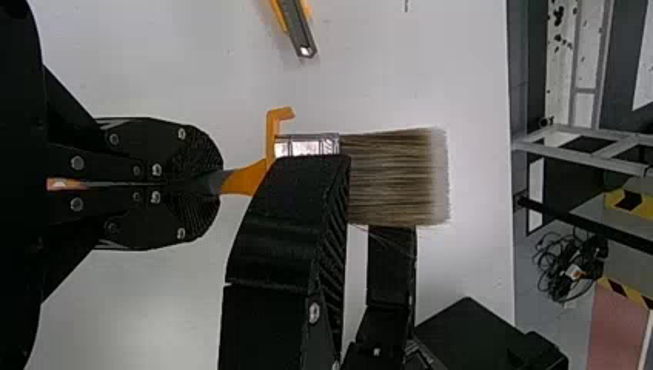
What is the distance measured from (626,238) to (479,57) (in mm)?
1362

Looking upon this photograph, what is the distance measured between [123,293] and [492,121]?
0.463m

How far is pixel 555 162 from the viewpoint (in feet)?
5.649

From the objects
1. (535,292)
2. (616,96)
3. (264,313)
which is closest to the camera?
(264,313)

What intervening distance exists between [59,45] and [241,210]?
19.2 cm

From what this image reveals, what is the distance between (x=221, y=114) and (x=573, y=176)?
2.110 m

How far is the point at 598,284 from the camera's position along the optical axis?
2330 mm

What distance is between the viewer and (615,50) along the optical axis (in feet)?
5.451

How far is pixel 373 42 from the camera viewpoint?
0.339 meters

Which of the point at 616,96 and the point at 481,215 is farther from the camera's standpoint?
the point at 616,96

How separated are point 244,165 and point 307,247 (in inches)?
10.15

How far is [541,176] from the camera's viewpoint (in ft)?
5.600

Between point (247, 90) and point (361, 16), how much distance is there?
134mm

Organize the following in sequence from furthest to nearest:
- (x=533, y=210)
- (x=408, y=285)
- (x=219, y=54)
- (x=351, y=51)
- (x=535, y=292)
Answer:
(x=535, y=292), (x=533, y=210), (x=351, y=51), (x=219, y=54), (x=408, y=285)

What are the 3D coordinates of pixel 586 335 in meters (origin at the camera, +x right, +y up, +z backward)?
(1.941, -1.138, -2.476)

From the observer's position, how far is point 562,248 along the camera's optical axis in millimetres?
1996

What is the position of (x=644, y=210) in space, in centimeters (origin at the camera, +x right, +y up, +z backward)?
(179.8, -15.3, -187.4)

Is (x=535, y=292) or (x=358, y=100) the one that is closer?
(x=358, y=100)

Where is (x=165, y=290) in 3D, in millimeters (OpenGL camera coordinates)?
(-157, -105, -325)

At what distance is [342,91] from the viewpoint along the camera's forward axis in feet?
1.118

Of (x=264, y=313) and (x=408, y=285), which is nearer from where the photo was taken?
(x=264, y=313)

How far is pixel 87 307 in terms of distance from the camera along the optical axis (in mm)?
300

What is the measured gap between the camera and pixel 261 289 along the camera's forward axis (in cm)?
7.4
